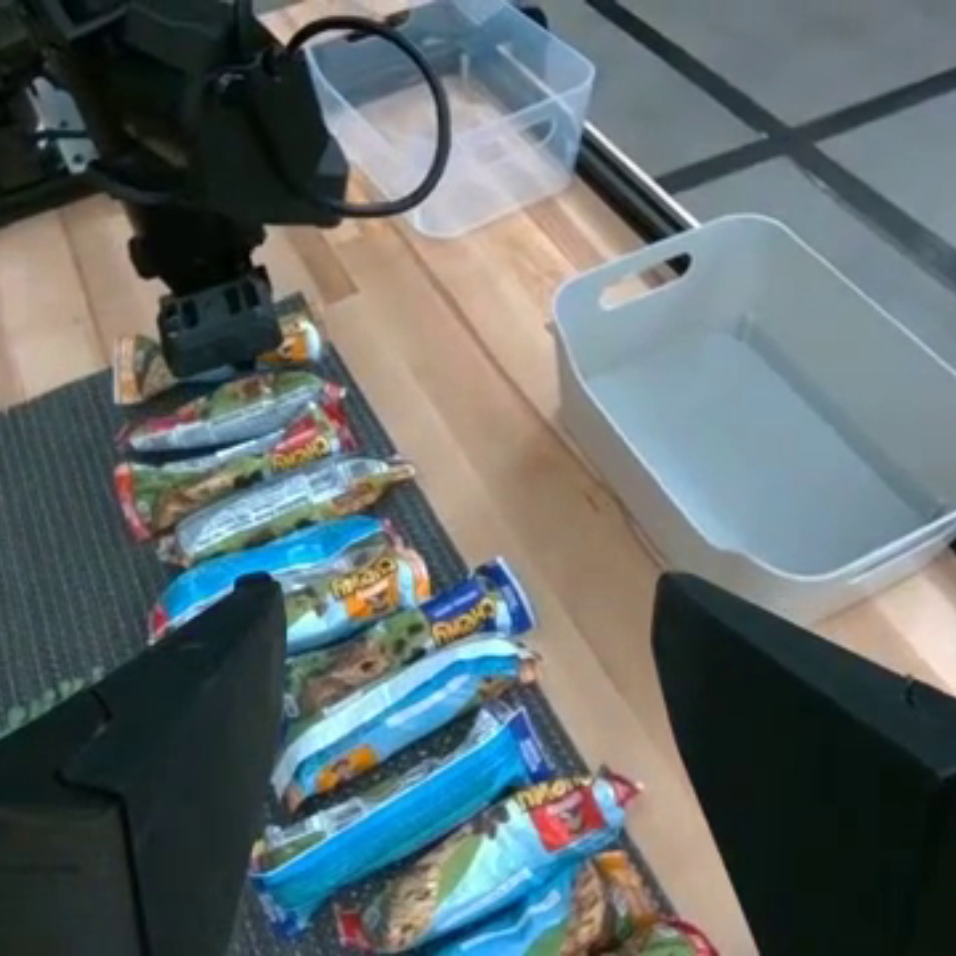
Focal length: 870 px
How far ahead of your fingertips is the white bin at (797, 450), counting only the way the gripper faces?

The along-axis distance from the fingertips to the white bin at (797, 450) works out to 13.4 in.

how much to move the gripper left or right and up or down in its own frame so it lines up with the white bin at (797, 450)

In the tool frame, pointing the fingers straight at the white bin at (797, 450) calls for a shift of 7.8 in to the right and 3.8 in down.

